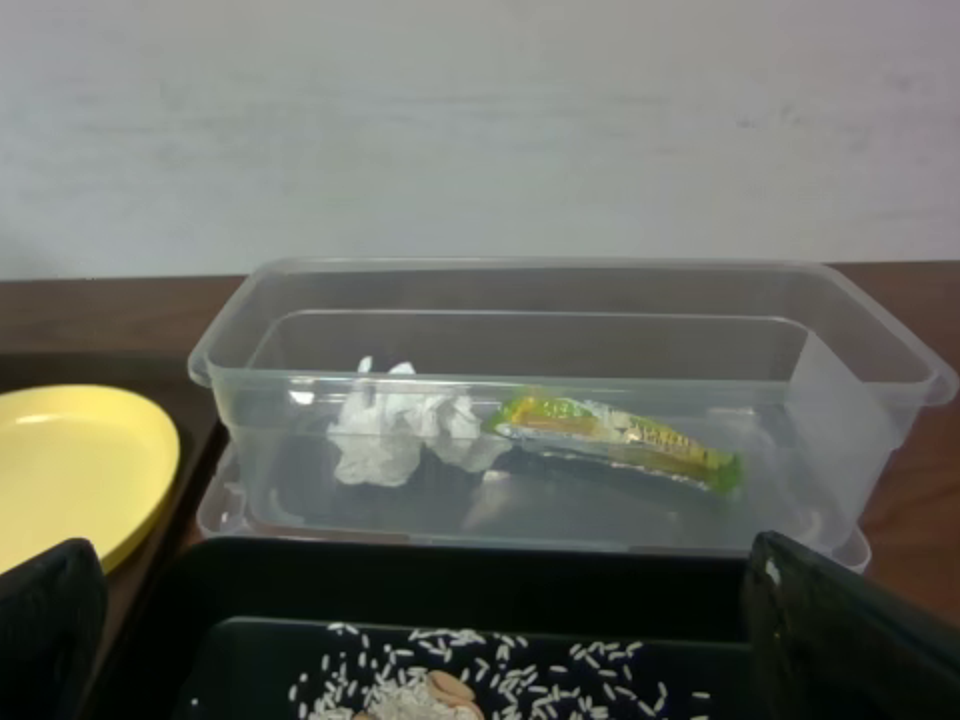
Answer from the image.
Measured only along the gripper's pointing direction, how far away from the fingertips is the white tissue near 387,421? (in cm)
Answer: 18
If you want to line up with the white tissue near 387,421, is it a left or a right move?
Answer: left
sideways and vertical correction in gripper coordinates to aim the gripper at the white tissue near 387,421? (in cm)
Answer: left by 1 / down by 7
